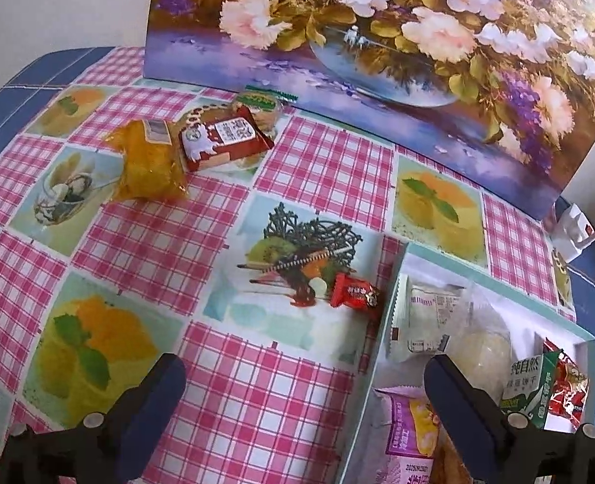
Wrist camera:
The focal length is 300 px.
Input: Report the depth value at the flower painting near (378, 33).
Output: 26 centimetres
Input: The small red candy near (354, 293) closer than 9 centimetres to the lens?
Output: nope
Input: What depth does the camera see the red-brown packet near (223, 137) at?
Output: 26 centimetres
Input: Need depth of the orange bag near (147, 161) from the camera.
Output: 22 centimetres
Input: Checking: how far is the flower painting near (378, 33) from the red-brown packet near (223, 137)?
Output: 20 centimetres
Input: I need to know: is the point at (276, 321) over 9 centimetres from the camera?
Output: yep
